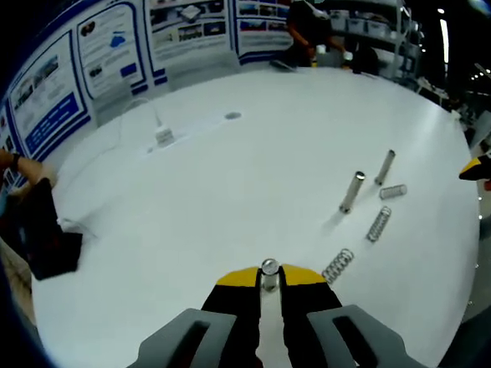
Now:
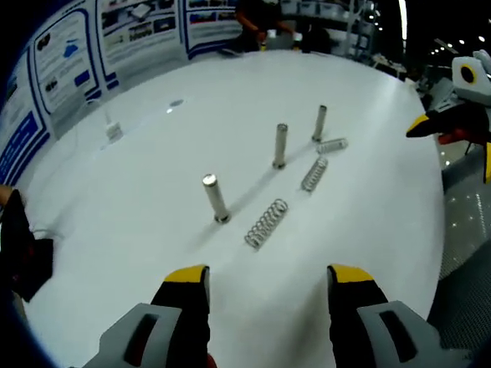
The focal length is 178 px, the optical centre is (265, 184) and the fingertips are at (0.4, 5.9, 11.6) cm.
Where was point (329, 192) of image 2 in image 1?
[389, 243]
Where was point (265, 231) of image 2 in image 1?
[330, 279]
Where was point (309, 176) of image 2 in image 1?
[374, 227]
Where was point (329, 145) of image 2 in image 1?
[390, 190]
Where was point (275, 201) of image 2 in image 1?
[342, 251]
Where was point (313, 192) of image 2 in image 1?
[375, 242]
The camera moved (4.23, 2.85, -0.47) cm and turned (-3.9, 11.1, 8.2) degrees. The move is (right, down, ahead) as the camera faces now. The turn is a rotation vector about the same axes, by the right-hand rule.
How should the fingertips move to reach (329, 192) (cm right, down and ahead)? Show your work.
Match in image 1: (389, 243)
Lens distortion: too large to triangulate
Estimated depth ≈ 19.5 cm
Right of the camera ≈ 7.3 cm
Down from the camera ≈ 0.9 cm
From the fingertips = (right, down, depth) - fingertips = (7.3, 0.9, 19.5) - (0.4, 5.9, 11.6) = (6.9, -5.0, 7.9) cm
Between the fingers? no
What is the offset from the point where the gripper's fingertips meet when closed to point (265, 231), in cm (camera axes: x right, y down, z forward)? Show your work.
Match in image 1: (330, 279)
Lens distortion: too large to triangulate
Estimated depth ≈ 16.5 cm
Right of the camera = (x - centre x) × depth / focal length = (265 - 265) × 16.5 / 178 = 0.0 cm
Down from the camera = (y - centre y) × depth / focal length = (231 - 184) × 16.5 / 178 = 4.4 cm
From the fingertips = (right, down, depth) - fingertips = (0.0, 4.4, 16.5) - (0.4, 5.9, 11.6) = (-0.4, -1.5, 4.9) cm
Between the fingers? no
